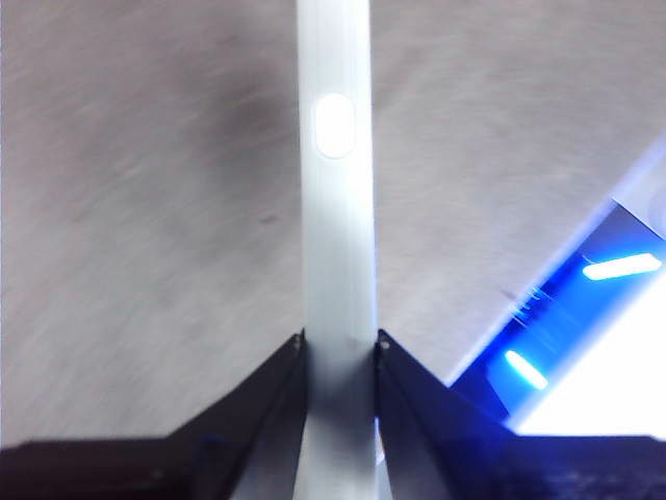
Pixel (472, 441) to the cup brush at (335, 208), how far, in cm?
6.5

Work out which of pixel (359, 204) and pixel (593, 429) is closer to the camera.
pixel (359, 204)

For this image, determine the depth of pixel (472, 441). (Unit: cm)
6.4

what depth is the cup brush at (335, 208) at
(Unit: cm)
11.5

What's the camera's distance to pixel (401, 67), in cm?
29.9

